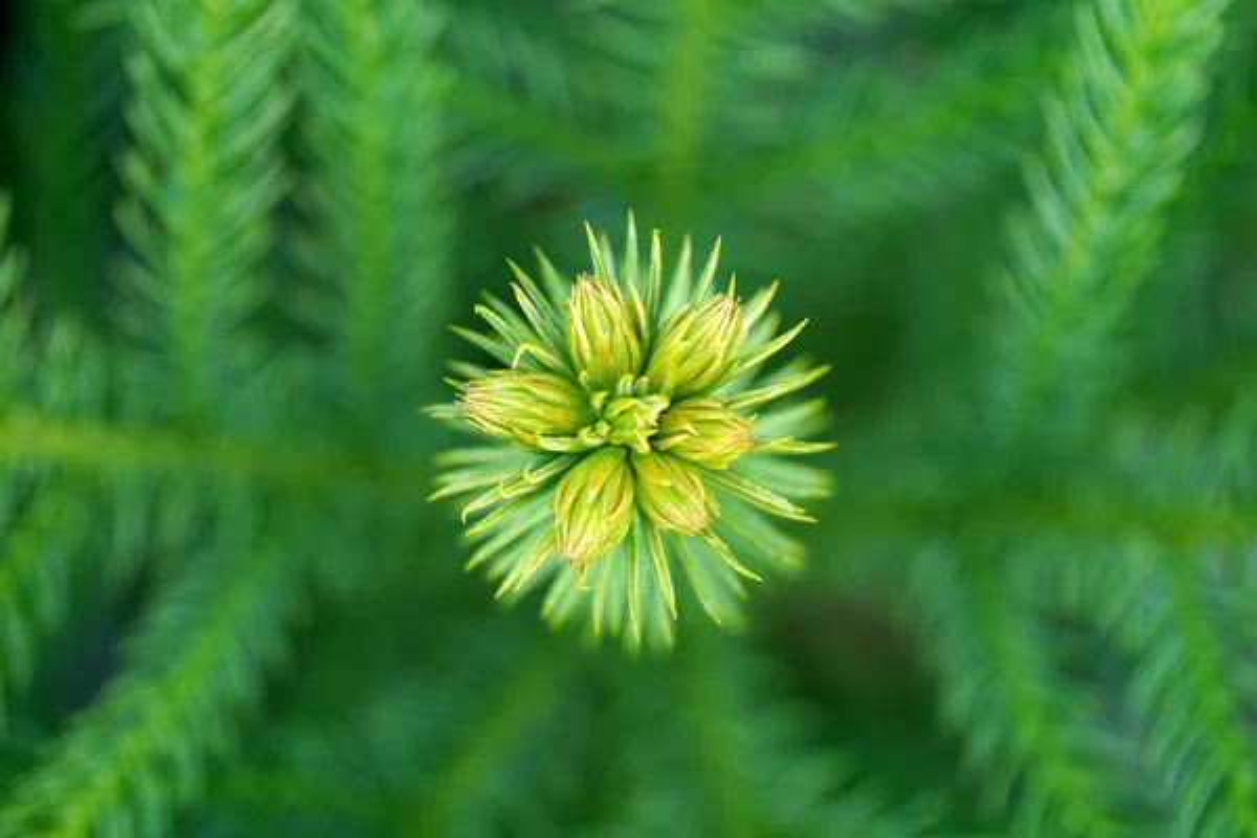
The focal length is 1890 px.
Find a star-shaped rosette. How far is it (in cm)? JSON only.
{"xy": [633, 443], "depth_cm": 15.6}
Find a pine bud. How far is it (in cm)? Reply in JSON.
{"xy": [524, 407], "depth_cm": 15.5}
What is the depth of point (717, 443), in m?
0.153
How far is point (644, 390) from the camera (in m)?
0.159
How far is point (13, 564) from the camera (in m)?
0.198
